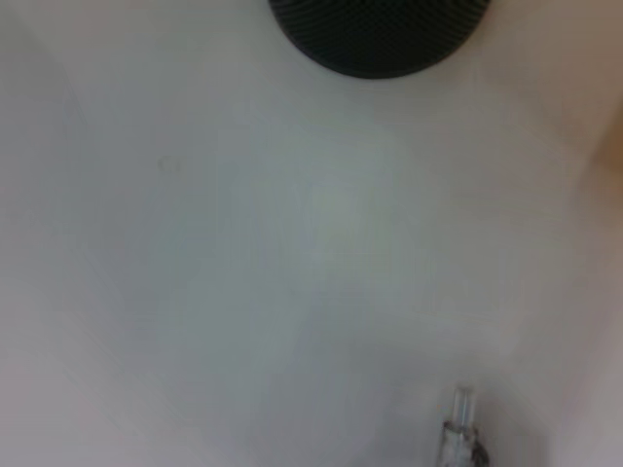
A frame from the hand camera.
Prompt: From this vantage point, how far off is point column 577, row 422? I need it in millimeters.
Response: 191 millimeters

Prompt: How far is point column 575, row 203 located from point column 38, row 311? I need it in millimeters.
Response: 184 millimeters

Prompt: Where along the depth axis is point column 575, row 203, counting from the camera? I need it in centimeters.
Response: 19.8 centimeters

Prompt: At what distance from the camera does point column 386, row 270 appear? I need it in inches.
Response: 7.8 inches

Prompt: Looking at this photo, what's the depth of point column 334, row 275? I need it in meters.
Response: 0.199 meters

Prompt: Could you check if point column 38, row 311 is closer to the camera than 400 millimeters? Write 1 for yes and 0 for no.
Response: 1

